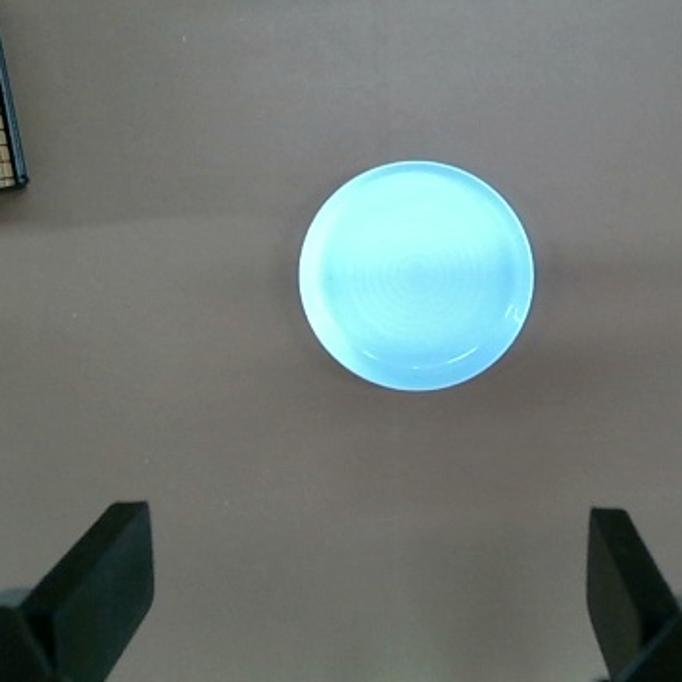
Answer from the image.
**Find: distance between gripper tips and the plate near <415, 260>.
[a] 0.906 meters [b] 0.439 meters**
b

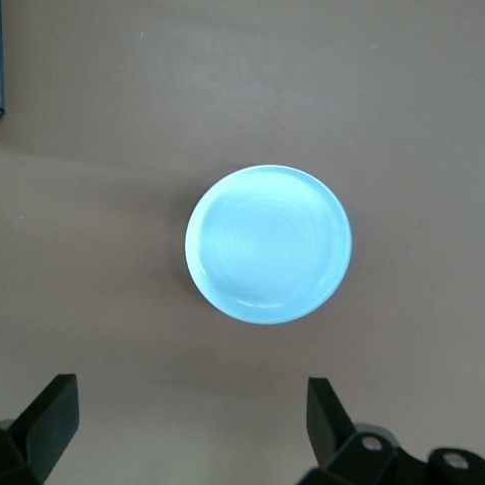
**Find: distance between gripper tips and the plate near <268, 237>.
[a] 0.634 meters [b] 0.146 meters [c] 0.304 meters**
c

